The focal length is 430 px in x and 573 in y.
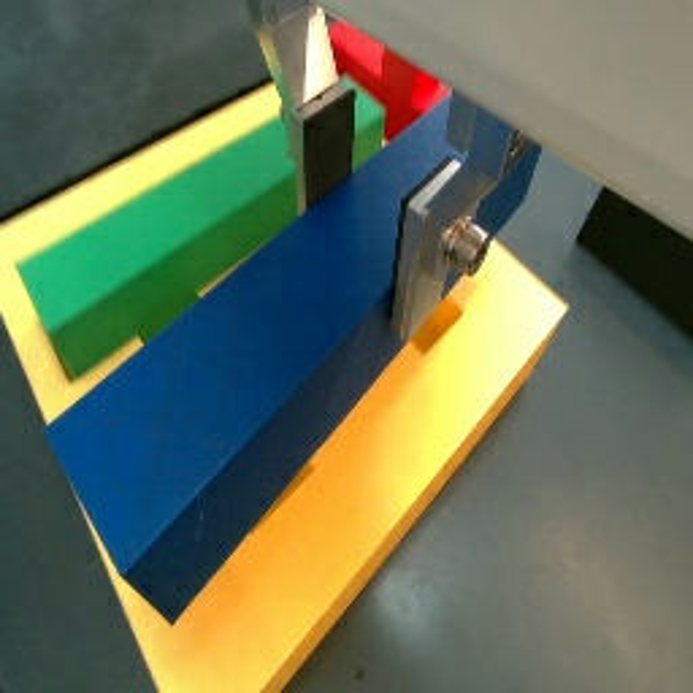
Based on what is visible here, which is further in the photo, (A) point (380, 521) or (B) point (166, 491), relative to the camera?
(A) point (380, 521)

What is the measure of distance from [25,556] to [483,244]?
0.783 ft

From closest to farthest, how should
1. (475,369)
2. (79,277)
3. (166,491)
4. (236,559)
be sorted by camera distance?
(166,491), (236,559), (79,277), (475,369)

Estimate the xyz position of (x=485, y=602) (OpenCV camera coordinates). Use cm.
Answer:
(7.5, 9.6, 21.3)

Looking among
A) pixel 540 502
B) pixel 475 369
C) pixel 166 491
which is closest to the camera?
pixel 166 491

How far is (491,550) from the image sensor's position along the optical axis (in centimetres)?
22.4

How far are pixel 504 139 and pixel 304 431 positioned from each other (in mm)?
77

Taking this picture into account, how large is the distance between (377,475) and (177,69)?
1.048 ft

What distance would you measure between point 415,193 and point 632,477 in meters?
0.223

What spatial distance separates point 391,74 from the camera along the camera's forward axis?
0.291m

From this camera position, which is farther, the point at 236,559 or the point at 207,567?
the point at 236,559

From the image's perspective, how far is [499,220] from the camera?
18.0cm

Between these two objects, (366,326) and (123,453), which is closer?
(123,453)

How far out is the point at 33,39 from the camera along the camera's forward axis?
30.5cm

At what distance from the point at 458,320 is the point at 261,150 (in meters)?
0.128

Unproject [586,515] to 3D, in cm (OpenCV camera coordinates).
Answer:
(13.9, 7.0, 23.6)

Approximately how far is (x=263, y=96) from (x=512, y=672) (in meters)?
0.305

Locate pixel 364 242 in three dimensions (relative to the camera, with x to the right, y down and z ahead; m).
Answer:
(0.008, -0.026, 0.135)

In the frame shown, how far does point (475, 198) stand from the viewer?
0.111 meters

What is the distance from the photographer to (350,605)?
0.208m

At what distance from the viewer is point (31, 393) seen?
249 mm

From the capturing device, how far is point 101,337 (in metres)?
0.193

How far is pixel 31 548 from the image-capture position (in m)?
0.211
